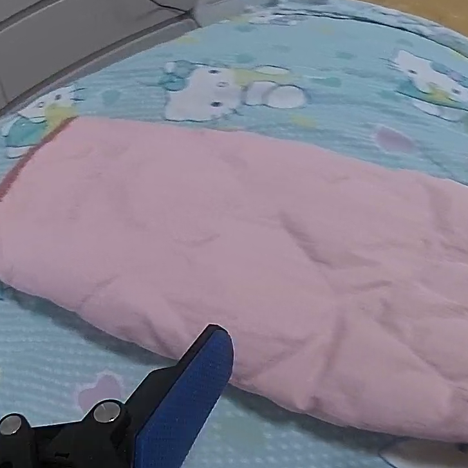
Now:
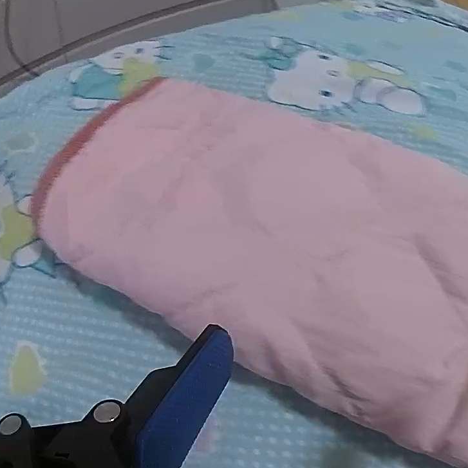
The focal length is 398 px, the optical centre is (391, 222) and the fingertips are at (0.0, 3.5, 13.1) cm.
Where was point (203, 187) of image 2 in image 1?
[98, 201]
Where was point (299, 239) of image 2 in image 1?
[172, 231]
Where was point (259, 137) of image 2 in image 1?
[146, 152]
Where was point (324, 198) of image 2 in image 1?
[193, 193]
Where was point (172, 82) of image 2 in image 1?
[81, 119]
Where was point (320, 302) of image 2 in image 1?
[190, 280]
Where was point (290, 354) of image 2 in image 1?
[164, 326]
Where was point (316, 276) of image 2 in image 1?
[187, 259]
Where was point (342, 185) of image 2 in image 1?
[210, 180]
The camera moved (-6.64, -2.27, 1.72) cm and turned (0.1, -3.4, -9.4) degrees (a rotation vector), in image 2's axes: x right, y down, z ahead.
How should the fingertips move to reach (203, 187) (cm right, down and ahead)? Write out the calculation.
In image 1: (98, 201)
Lens distortion: too large to triangulate
Depth by eye: about 18.5 cm
Right of the camera: about -9.5 cm
Down from the camera: about -1.7 cm
From the fingertips = (right, down, depth) - fingertips = (-9.5, -1.7, 18.5) - (0.0, 3.5, 13.1) = (-9.5, -5.2, 5.4) cm
If I closed now, would that point be between the fingertips? no
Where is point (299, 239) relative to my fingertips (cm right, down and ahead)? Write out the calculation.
In image 1: (172, 231)
Lens distortion: too large to triangulate
Depth by eye: about 18.7 cm
Right of the camera = (x - centre x) * depth / focal length = (299 - 391) * 18.7 / 398 = -4.3 cm
Down from the camera = (y - centre y) * depth / focal length = (239 - 222) * 18.7 / 398 = 0.8 cm
From the fingertips = (right, down, depth) - fingertips = (-4.3, 0.8, 18.7) - (0.0, 3.5, 13.1) = (-4.3, -2.7, 5.6) cm
If I closed now, would that point be between the fingertips? no
